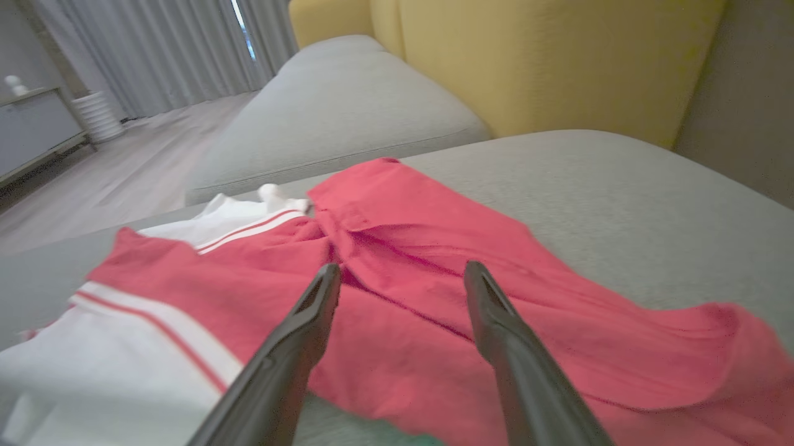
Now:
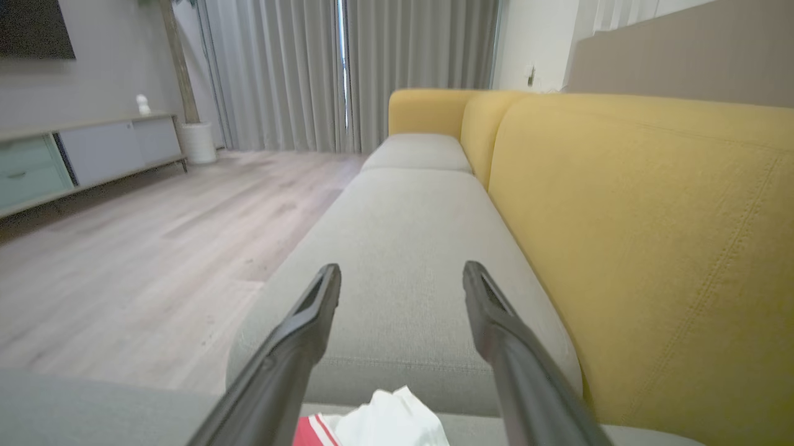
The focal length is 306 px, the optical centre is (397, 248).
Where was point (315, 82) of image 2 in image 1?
[202, 14]
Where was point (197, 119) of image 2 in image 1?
[85, 89]
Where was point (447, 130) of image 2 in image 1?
[358, 31]
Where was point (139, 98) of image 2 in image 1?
[9, 79]
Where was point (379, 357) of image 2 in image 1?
[316, 160]
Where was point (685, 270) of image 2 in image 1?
out of view
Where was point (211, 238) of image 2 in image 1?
[146, 192]
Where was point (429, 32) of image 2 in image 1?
out of view
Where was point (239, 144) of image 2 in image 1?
[143, 110]
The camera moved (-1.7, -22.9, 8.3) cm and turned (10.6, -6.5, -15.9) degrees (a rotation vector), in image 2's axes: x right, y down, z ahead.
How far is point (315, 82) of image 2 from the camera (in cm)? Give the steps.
Match in image 1: (202, 14)
Lens distortion: too large to triangulate
Depth ≈ 312.6 cm
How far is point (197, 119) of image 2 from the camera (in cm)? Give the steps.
Match in image 1: (85, 89)
Lens distortion: too large to triangulate
Depth ≈ 278.0 cm
